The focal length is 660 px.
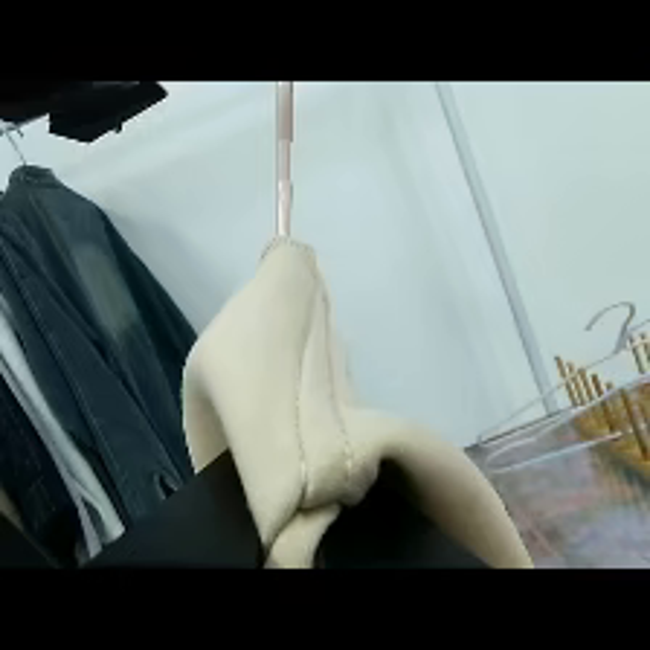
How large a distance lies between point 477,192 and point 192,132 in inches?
20.86

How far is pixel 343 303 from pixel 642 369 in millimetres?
507

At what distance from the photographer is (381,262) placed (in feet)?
3.970

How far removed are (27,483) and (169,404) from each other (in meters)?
0.280

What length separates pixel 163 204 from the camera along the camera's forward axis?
4.169 ft

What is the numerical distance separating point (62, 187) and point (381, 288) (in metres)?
0.615

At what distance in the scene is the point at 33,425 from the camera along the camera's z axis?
1.042m

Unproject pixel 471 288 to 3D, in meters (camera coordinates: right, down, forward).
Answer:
(0.340, -0.129, 1.197)

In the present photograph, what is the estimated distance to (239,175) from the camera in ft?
4.060

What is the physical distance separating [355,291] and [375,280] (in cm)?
4.2

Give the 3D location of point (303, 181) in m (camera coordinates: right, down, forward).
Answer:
(0.038, -0.326, 1.211)

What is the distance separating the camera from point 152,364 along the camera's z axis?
1.239 metres

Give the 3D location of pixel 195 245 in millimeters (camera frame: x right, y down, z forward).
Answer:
(-166, -221, 1275)

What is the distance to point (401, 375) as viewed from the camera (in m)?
1.228

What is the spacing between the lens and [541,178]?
1.127 metres

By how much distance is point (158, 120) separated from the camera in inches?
49.16

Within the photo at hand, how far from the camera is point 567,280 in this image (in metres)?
1.148

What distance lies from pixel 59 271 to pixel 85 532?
443 mm
